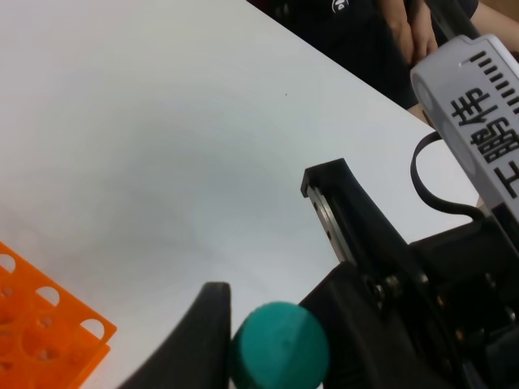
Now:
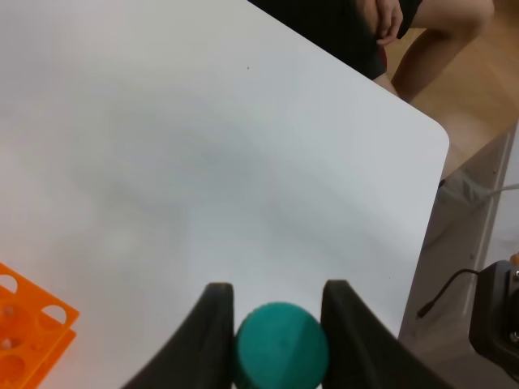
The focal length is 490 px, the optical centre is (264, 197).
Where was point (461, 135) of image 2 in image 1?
hidden
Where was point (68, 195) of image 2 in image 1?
[109, 211]
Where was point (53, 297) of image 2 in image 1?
[93, 312]
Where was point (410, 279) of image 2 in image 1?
hidden
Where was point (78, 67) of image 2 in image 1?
[124, 88]
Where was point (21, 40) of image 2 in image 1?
[71, 60]
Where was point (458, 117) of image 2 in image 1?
hidden
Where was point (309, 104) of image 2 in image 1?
[345, 131]
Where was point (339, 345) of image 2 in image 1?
on the gripper
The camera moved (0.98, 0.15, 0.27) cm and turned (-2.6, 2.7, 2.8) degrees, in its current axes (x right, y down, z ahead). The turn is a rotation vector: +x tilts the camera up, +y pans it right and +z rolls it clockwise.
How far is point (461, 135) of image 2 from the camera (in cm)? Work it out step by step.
Match in image 1: hidden, so can't triangulate
Estimated depth ≈ 173.7 cm
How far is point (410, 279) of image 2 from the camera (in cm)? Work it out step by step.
Match in image 1: hidden, so can't triangulate
Estimated depth ≈ 45.5 cm
